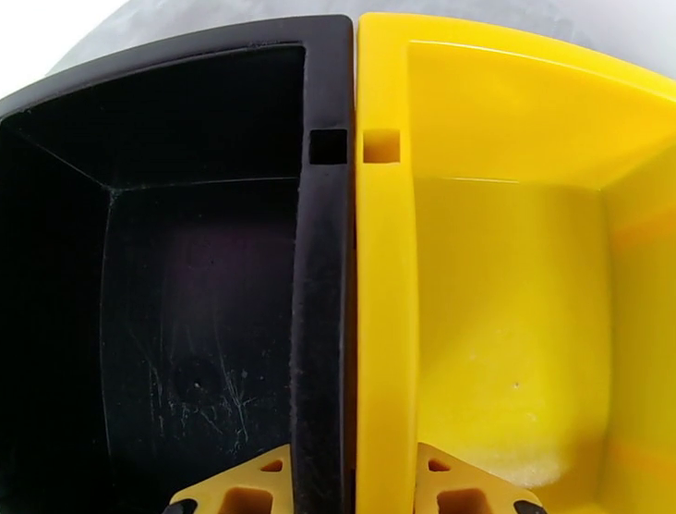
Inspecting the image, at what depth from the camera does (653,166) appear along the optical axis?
10.2 cm

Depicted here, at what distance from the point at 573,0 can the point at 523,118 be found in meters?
0.165

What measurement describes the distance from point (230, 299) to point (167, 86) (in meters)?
0.080

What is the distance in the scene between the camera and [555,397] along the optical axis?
0.412 ft

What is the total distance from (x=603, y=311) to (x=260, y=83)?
0.149 m

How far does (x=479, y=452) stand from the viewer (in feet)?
0.405

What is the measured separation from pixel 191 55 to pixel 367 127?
0.155ft

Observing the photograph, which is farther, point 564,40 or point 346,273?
point 564,40

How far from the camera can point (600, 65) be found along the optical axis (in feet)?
0.236

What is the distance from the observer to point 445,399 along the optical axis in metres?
0.128

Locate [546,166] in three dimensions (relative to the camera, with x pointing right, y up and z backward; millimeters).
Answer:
(77, 34, -126)

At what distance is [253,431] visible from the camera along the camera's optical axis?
130 millimetres

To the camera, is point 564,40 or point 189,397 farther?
point 564,40

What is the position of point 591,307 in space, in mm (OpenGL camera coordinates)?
(102, -20, -131)

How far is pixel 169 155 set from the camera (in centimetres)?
12.5

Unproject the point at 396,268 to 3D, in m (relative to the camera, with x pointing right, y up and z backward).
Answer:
(0.009, -0.002, -0.060)

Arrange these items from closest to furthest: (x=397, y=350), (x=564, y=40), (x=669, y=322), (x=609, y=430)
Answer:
(x=397, y=350), (x=669, y=322), (x=609, y=430), (x=564, y=40)

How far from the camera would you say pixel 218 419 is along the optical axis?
0.132 metres

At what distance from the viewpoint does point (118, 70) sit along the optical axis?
0.257ft

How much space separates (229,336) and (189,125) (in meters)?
0.075

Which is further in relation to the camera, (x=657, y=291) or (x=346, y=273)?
(x=657, y=291)

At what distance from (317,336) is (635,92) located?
10.2cm

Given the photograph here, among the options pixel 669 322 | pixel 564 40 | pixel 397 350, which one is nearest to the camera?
pixel 397 350
